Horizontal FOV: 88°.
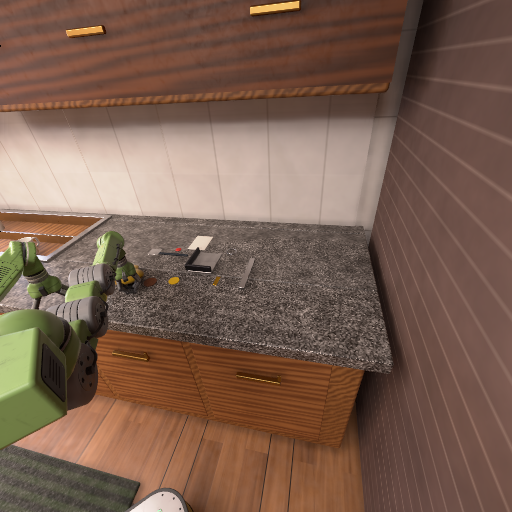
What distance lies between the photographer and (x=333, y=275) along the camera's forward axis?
3.896ft

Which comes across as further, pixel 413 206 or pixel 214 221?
pixel 214 221

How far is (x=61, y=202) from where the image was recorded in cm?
192.3

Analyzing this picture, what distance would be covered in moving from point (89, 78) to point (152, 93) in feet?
0.893

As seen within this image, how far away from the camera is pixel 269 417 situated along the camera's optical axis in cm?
137.5

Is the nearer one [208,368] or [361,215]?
[208,368]

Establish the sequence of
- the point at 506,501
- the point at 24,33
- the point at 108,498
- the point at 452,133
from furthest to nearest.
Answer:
the point at 108,498
the point at 24,33
the point at 452,133
the point at 506,501

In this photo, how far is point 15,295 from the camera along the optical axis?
120.9 centimetres

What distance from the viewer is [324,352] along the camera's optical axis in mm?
872

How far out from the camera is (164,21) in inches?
35.24

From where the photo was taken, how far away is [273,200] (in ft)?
5.088

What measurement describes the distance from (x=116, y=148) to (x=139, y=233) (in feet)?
1.718

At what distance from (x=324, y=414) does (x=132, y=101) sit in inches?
63.93

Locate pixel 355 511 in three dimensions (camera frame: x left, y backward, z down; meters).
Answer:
(-0.466, -1.225, 1.196)

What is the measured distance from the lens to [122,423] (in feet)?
5.252

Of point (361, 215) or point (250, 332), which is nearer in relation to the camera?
point (250, 332)

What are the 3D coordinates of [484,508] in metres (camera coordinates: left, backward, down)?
(-0.401, -0.460, 0.444)

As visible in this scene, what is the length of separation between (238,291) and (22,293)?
1.013 meters

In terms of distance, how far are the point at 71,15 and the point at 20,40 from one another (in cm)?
27.5

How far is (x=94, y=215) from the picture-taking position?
1839 mm

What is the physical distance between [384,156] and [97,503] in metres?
2.220

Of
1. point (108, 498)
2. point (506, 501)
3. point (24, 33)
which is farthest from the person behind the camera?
point (108, 498)

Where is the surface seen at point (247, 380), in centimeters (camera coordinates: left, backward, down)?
(3.9, -120.4, 57.3)
